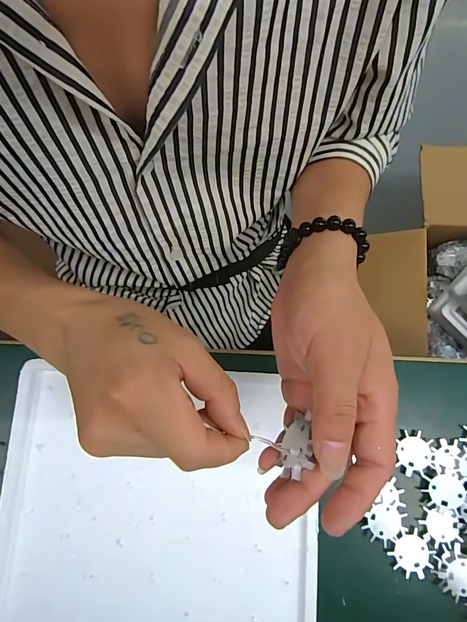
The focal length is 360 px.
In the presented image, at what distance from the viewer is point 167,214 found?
311mm

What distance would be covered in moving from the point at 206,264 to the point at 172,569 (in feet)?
0.928

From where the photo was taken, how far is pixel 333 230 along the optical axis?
246 mm

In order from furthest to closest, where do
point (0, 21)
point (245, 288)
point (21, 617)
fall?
1. point (245, 288)
2. point (21, 617)
3. point (0, 21)

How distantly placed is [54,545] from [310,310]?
300 mm

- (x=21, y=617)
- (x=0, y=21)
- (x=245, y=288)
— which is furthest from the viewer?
(x=245, y=288)

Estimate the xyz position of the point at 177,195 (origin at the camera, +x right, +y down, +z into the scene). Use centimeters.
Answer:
(-4.6, -9.3, 30.2)

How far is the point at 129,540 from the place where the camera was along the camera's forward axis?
0.983ft

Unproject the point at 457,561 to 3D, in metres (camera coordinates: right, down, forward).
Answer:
(0.194, 0.217, 0.300)

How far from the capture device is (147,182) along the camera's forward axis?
0.280 meters

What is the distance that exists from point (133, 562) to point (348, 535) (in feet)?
0.625

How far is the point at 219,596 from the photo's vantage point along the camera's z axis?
291 millimetres

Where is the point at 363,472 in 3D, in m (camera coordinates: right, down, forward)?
(0.068, 0.085, 0.186)

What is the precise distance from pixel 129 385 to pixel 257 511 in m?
0.214

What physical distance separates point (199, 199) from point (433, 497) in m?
0.333

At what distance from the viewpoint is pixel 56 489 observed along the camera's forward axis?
311 millimetres

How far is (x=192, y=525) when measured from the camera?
0.304 meters

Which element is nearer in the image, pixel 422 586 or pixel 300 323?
pixel 300 323

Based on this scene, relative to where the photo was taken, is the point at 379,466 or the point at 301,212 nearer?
the point at 379,466

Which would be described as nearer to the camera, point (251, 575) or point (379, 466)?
point (379, 466)

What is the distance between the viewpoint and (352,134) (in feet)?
0.987

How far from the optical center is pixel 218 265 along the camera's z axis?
1.273 ft

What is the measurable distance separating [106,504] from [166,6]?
34.5 cm
